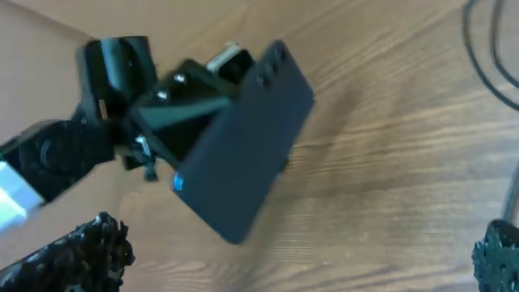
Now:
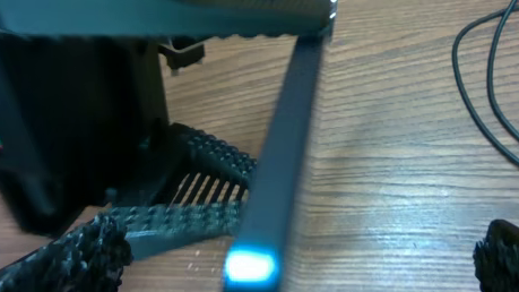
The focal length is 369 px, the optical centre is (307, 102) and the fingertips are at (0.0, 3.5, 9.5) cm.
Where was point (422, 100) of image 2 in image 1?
[440, 68]
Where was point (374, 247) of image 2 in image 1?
[407, 184]
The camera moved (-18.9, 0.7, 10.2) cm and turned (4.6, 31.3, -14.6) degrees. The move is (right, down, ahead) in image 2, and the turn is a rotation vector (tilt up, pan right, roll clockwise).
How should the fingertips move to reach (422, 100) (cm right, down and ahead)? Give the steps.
Match in image 1: (440, 68)
Lens distortion: small
With the camera's turn undone = (440, 68) rotated by (-4.6, -31.3, 14.6) degrees = (234, 107)
Disparity in x = 234 - 422 = -188 px
Pixels from centre = 234 - 307 = -73 px
Depth = (focal length * move right - pixels from centre * move ahead) / disparity = (369 * (-18.9) - (-73) * 10.2) / (-188) = (-6974.1 - (-744.6)) / (-188) = -6229.5 / (-188) = 33.1 cm
Right of the camera = (x - centre x) * depth / focal length = (422 - 307) * 33.1 / 369 = 10.3 cm
Down from the camera = (y - centre y) * depth / focal length = (100 - 102) * 33.1 / 369 = -0.2 cm
Offset = (right, down, depth) - fingertips = (10.3, -0.2, 33.1) - (0.0, 3.5, 9.5) = (10.3, -3.7, 23.6) cm
Would closing now pinch that exact spot? no
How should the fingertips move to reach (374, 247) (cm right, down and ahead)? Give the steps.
Match in image 1: (407, 184)
Lens distortion: small
With the camera's turn undone = (407, 184) rotated by (-4.6, -31.3, 14.6) degrees = (173, 215)
Disparity in x = 173 - 374 = -201 px
Pixels from centre = 173 - 307 = -134 px
Depth = (focal length * move right - pixels from centre * move ahead) / disparity = (369 * (-18.9) - (-134) * 10.2) / (-201) = (-6974.1 - (-1366.8)) / (-201) = -5607.3 / (-201) = 27.9 cm
Right of the camera = (x - centre x) * depth / focal length = (374 - 307) * 27.9 / 369 = 5.1 cm
Down from the camera = (y - centre y) * depth / focal length = (247 - 102) * 27.9 / 369 = 11.0 cm
Offset = (right, down, depth) - fingertips = (5.1, 11.0, 27.9) - (0.0, 3.5, 9.5) = (5.1, 7.5, 18.4) cm
Would closing now pinch that exact spot? no
